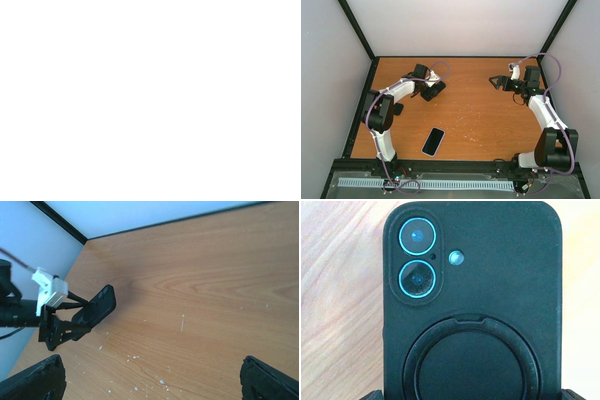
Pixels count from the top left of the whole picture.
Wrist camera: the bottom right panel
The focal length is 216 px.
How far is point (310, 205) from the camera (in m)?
0.168
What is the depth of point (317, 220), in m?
0.167
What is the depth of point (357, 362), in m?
0.157
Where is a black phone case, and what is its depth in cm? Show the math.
Position in the image: (475, 302)
Edge pixels: (383, 327), (561, 327)
Span in pixels = 561 - 383 = 178 px
Real span ≈ 7.2 cm
Distance from the camera = focal length · real span / span in pixels = 216 · 7.2 / 178 = 8.7 cm
